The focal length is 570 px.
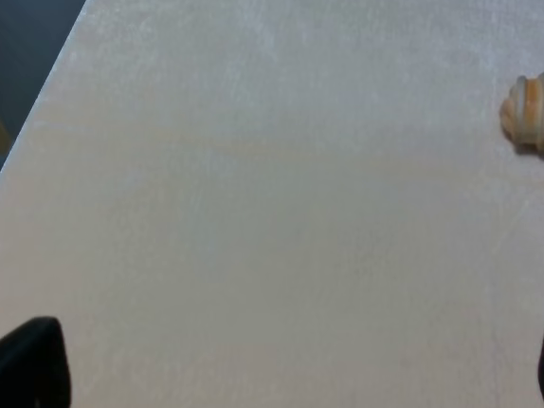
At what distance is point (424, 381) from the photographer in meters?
0.336

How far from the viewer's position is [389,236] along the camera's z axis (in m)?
0.400

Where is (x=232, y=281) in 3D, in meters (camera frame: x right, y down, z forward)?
(-0.026, 0.051, 0.381)

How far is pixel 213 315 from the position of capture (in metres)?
0.366

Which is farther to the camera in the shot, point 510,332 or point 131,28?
point 131,28

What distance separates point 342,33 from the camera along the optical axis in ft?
1.762

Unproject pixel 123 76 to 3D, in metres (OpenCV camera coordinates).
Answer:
(-0.129, -0.111, 0.506)

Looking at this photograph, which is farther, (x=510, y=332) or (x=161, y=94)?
(x=161, y=94)

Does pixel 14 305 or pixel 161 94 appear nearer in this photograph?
pixel 14 305

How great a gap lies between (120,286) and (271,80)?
22.5 centimetres

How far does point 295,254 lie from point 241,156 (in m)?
0.100

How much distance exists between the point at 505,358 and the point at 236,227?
0.191 meters

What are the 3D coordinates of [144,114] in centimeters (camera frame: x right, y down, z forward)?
(-10.5, -7.4, 47.8)

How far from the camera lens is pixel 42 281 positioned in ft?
1.258

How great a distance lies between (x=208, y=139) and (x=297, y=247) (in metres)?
0.124

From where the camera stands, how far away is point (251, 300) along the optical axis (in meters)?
0.372

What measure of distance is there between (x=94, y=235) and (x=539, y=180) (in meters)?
0.325

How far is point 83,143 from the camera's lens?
45.9 cm

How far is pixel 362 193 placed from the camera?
0.425 meters

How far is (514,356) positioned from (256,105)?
27.1cm

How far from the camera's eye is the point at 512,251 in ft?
1.282
